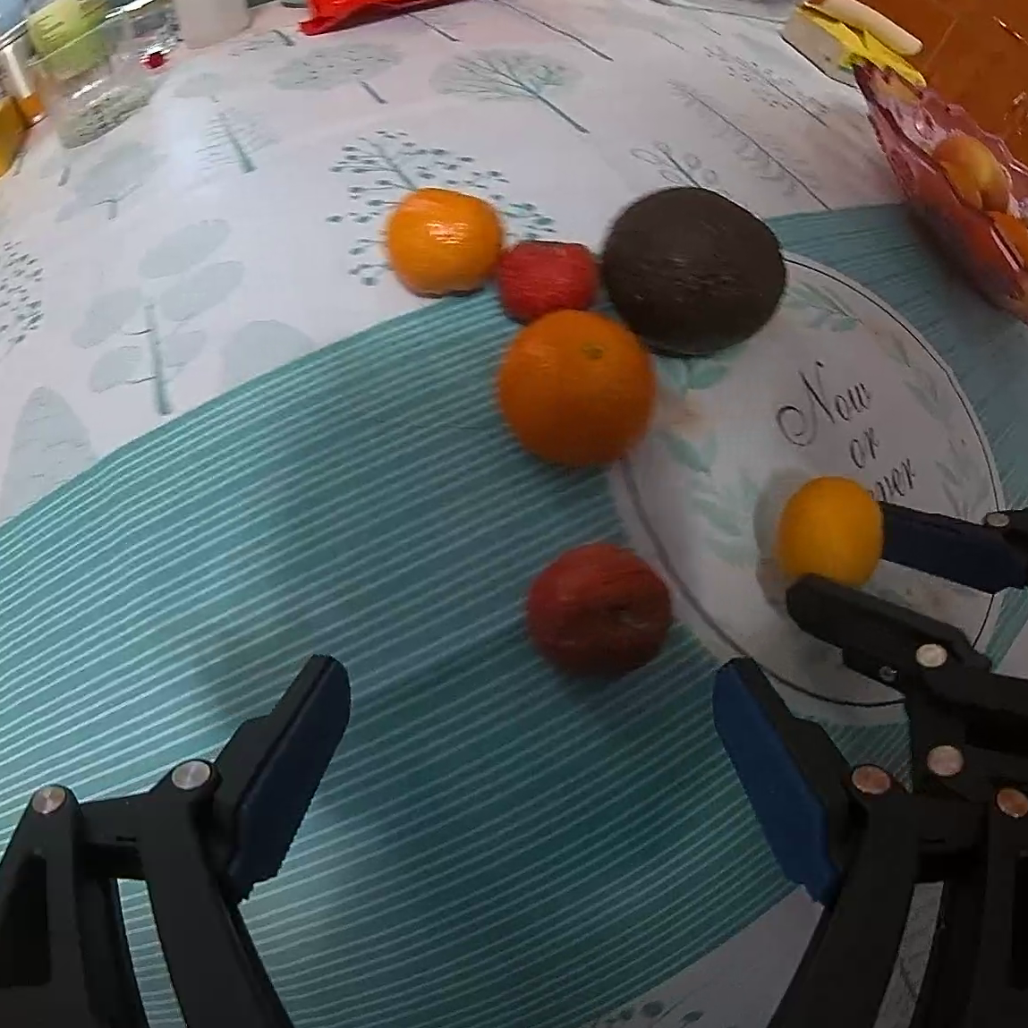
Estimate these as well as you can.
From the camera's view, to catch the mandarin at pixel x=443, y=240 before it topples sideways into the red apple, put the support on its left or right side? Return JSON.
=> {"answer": "right"}
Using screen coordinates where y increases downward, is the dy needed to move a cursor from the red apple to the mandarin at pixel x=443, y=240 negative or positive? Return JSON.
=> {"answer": "negative"}
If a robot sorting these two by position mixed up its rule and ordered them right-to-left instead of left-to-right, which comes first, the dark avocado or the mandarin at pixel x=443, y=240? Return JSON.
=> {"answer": "the dark avocado"}
